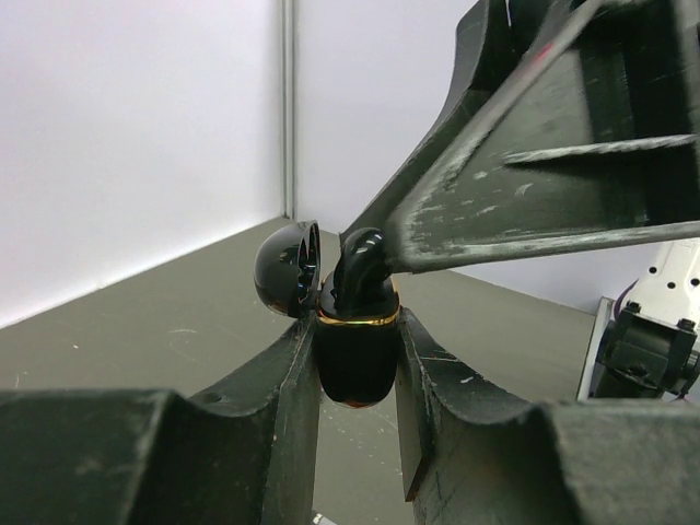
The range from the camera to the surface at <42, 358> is 0.547 m.
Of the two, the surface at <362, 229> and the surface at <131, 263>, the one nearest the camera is the surface at <362, 229>.
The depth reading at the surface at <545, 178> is 0.100 m.
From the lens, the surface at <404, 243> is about 0.095 m away.
